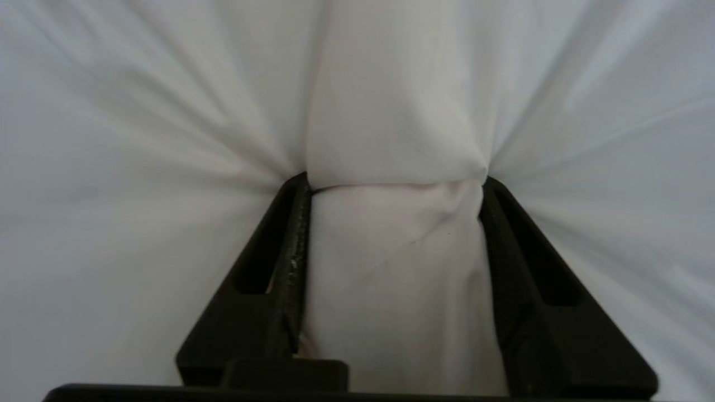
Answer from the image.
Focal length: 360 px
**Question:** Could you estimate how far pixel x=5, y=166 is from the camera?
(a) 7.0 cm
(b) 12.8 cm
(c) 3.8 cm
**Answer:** (b) 12.8 cm

